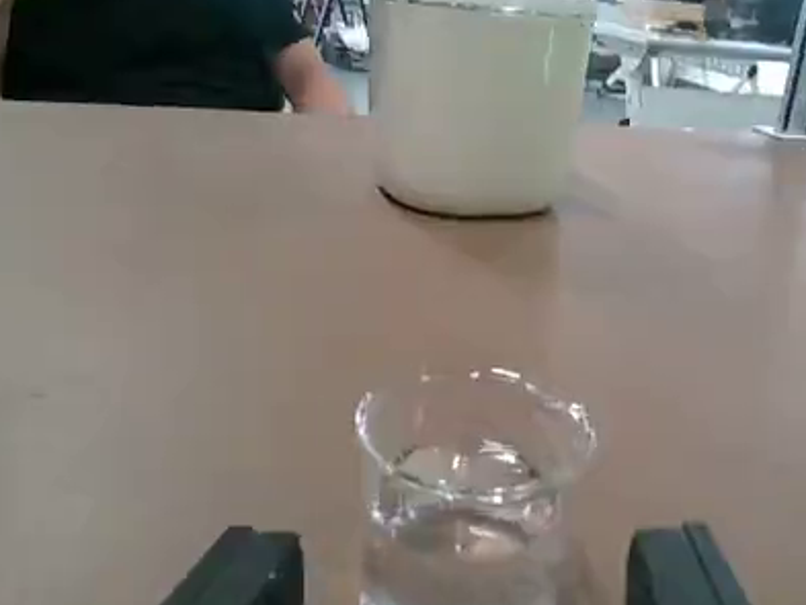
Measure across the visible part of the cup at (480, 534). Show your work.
Actual size ≈ 4.1 cm
Endpoints: (368, 537), (563, 533)
Size in pixels = √((563 − 368)² + (537 − 533)²) = 195 px
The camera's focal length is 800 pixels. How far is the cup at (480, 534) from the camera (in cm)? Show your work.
Depth = focal length × actual size / size in pixels = 800 × 4.1 / 195 = 16.8 cm
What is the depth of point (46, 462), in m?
0.230
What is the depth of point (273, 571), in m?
0.132
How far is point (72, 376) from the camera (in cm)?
27.5
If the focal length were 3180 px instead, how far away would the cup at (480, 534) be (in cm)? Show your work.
Depth = focal length × actual size / size in pixels = 3180 × 4.1 / 195 = 66.9 cm
